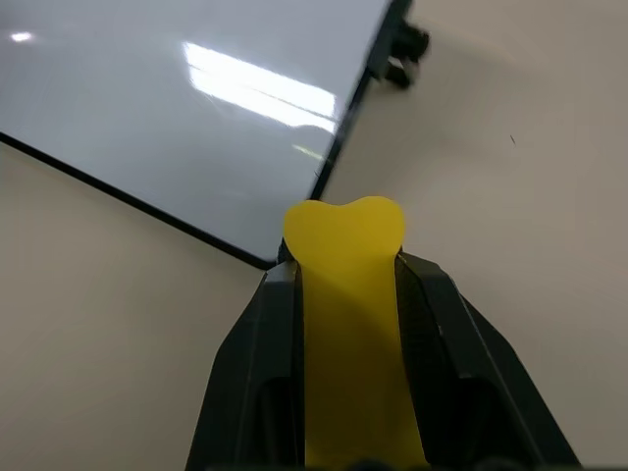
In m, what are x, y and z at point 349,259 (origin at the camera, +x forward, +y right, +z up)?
(0.094, 0.010, -0.006)

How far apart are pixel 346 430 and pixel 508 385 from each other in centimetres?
3.5

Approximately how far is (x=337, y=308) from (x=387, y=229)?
2.3 centimetres

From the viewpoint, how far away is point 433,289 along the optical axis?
0.075 metres

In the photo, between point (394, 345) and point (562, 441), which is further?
point (394, 345)

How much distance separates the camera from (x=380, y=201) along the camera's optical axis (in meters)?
0.099

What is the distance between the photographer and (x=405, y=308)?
0.280 feet

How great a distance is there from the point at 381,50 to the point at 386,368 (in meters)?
0.121

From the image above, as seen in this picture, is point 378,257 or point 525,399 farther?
point 378,257

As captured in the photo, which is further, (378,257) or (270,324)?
(378,257)

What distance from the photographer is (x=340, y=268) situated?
94mm

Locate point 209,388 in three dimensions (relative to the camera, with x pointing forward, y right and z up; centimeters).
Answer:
(6.1, -1.6, -2.4)

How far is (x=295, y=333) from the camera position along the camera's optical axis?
0.069 meters

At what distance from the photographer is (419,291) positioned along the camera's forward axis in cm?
7.6

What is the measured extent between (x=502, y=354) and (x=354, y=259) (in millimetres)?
39

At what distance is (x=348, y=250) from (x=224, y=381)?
4.5 cm

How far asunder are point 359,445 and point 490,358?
35 millimetres

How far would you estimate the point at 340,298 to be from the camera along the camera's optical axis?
3.63 inches

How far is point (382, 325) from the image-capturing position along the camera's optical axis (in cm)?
9.1

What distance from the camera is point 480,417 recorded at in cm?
6.2

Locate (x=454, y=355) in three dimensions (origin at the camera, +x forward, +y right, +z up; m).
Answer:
(0.063, 0.024, -0.020)
